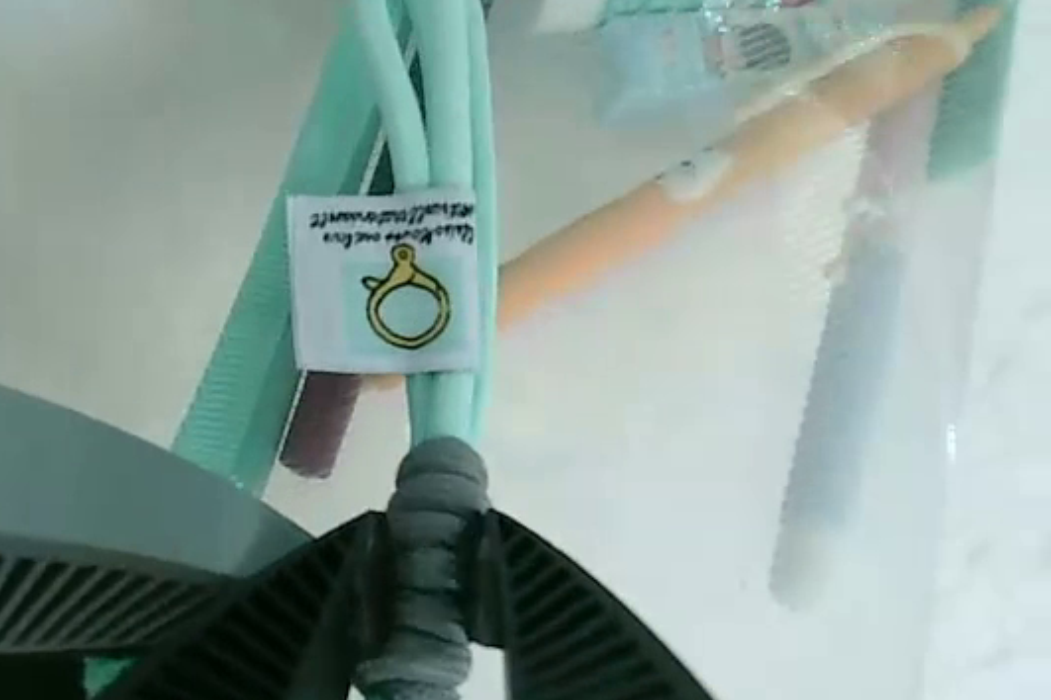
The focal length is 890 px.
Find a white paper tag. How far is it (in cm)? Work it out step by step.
Position in the image: (384, 265)
Opposite edges: (292, 287), (476, 279)
Size in pixels = √((476 - 292)² + (287 - 279)²) = 184 px
Physical size ≈ 3.0 cm
Distance = focal length · physical size / size in pixels = 890 · 3.0 / 184 = 14.5 cm
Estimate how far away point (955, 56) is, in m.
0.19
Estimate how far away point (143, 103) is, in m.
0.19
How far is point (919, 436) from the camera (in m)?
0.23
